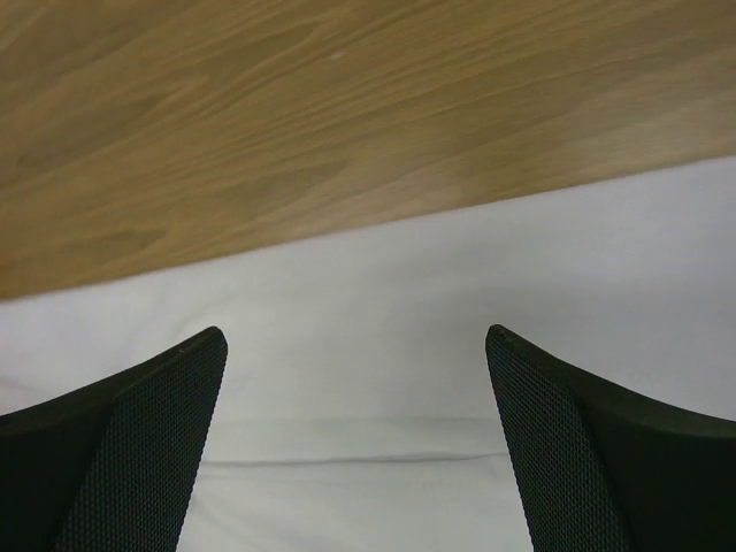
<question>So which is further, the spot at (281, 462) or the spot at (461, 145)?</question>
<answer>spot at (281, 462)</answer>
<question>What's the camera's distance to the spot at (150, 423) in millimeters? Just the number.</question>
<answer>99</answer>
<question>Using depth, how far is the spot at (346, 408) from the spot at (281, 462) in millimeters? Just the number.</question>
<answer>58</answer>
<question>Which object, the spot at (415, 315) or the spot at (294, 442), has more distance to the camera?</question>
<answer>spot at (294, 442)</answer>
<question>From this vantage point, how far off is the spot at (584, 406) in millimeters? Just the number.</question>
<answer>82</answer>
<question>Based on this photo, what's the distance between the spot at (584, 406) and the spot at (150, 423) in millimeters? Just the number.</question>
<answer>90</answer>
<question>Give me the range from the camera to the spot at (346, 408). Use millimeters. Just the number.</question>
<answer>250</answer>
